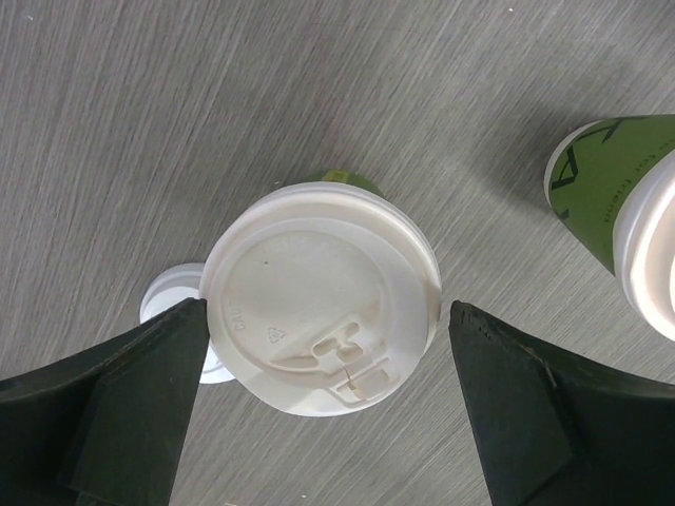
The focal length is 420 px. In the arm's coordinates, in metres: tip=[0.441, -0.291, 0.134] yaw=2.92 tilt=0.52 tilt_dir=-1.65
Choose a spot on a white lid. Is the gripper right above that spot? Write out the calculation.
White lid: pixel (320, 287)
Where the gripper would land: (329, 305)
Error right in the image ≈ -0.003 m
Error up in the image ≈ 0.010 m
Image right, in the arm's axes = (cos(yaw), sin(yaw)) = (cos(2.92), sin(2.92)) = (-0.976, 0.220)
Image up, in the arm's axes = (-sin(yaw), cos(yaw)) = (-0.220, -0.976)
Move = error right × image right + error up × image up = -0.003 × (-0.976, 0.220) + 0.010 × (-0.220, -0.976) = (0.001, -0.010) m
Goal = tip + move = (0.441, -0.291) + (0.001, -0.010) = (0.442, -0.301) m
Length of the move = √(0.001² + (-0.010)²) = 0.010 m
Lined up (within 0.02 m)? 0.010 < 0.02, so yes
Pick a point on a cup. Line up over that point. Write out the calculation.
Cup: pixel (610, 173)
Where the gripper would land: (329, 305)
Error right in the image ≈ 0.110 m
Error up in the image ≈ 0.043 m
Image right, in the arm's axes = (cos(yaw), sin(yaw)) = (cos(2.92), sin(2.92)) = (-0.976, 0.220)
Image up, in the arm's axes = (-sin(yaw), cos(yaw)) = (-0.220, -0.976)
Move = error right × image right + error up × image up = 0.110 × (-0.976, 0.220) + 0.043 × (-0.220, -0.976) = (-0.117, -0.018) m
Goal = tip + move = (0.441, -0.291) + (-0.117, -0.018) = (0.324, -0.309) m
Length of the move = √((-0.117)² + (-0.018)²) = 0.118 m
Lined up before moving (within 0.02 m)? 0.118 ≥ 0.02, so no
